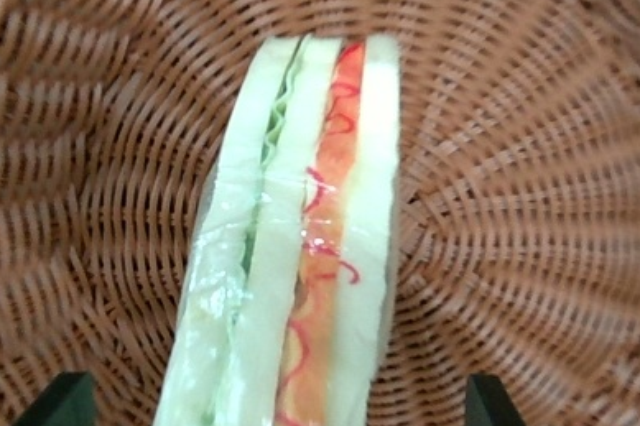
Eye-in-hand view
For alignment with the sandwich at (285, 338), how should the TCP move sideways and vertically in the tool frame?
right by 0.0 inches / up by 0.7 inches
